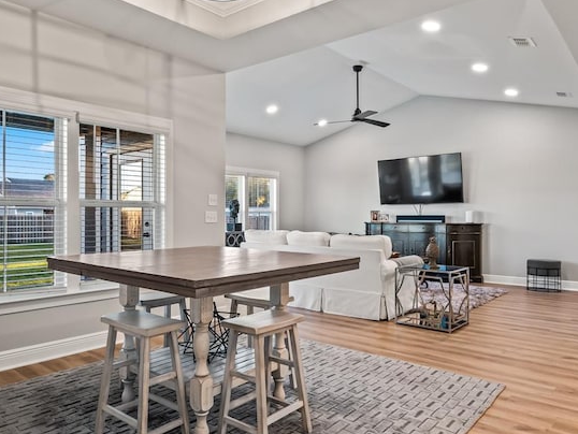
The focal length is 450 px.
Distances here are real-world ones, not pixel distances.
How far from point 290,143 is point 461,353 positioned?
22.7ft

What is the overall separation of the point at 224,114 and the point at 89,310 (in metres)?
2.42

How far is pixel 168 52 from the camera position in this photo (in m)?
4.29

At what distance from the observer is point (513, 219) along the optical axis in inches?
300

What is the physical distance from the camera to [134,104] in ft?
13.4

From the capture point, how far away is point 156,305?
295cm

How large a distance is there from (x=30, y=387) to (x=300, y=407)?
73.3 inches

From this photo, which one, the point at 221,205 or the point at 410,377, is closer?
the point at 410,377

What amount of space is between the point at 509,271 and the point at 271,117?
4.95m

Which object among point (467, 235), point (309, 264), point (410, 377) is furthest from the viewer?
point (467, 235)

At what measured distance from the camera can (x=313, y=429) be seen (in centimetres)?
241

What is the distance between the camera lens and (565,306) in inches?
228

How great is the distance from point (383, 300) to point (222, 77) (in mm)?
2976

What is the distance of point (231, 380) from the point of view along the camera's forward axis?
231 cm

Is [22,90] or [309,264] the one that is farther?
[22,90]

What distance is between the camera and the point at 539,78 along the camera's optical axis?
5.57m

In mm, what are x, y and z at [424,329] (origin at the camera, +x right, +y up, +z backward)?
(1365, -1128, -4584)

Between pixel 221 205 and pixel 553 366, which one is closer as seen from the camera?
pixel 553 366

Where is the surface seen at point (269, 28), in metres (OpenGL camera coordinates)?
(-0.17, 1.58, -3.78)

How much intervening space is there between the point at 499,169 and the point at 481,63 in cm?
278

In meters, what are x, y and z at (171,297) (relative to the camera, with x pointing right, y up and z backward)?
(-0.81, -0.55, -3.11)

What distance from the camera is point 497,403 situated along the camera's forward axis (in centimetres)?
282

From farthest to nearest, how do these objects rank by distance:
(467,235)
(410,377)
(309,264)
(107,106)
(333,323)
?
(467,235), (333,323), (107,106), (410,377), (309,264)
